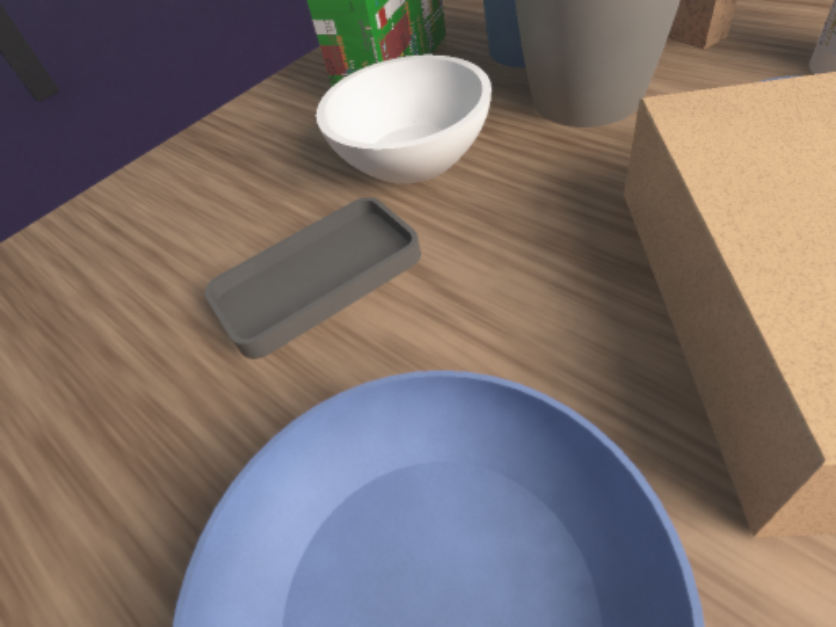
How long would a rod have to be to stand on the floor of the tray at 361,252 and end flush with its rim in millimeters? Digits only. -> 9
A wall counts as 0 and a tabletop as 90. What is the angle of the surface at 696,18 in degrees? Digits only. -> 0
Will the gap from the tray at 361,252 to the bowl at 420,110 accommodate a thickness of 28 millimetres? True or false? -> False
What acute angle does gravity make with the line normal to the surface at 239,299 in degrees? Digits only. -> 0
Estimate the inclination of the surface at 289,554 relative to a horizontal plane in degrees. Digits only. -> 33
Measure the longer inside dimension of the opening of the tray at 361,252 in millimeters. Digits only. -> 96
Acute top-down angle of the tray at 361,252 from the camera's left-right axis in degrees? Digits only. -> 35
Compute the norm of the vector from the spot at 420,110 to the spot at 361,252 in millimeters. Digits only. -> 122
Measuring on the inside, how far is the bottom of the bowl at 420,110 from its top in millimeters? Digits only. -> 34
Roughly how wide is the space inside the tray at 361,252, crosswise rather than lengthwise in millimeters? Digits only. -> 47
